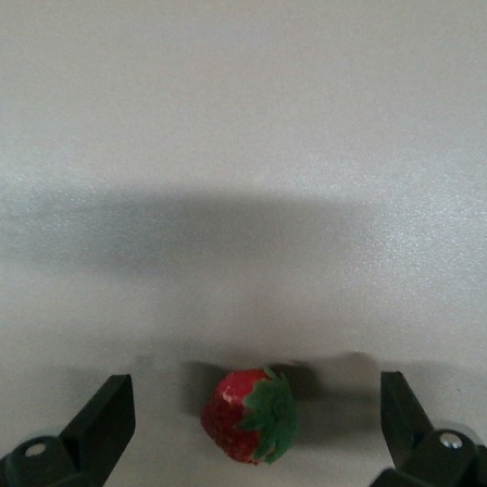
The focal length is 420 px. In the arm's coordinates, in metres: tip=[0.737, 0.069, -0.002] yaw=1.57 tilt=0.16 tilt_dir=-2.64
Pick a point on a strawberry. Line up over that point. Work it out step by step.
Strawberry: at (252, 416)
Going straight down, the gripper lands at: (257, 380)
Offset right in the image ≈ 0.002 m
Offset up in the image ≈ -0.005 m
Image right, in the arm's axes = (cos(yaw), sin(yaw)) = (cos(1.57), sin(1.57)) = (0.001, 1.000)
Image up, in the arm's axes = (-sin(yaw), cos(yaw)) = (-1.000, 0.001)
Move = offset right × image right + offset up × image up = 0.002 × (0.001, 1.000) + (-0.005) × (-1.000, 0.001) = (0.005, 0.002) m
Goal = tip + move = (0.737, 0.069) + (0.005, 0.002) = (0.742, 0.071) m
Distance to move = √(0.005² + 0.002²) = 0.005 m
Lined up before moving (within 0.02 m)? 0.005 < 0.02, so yes
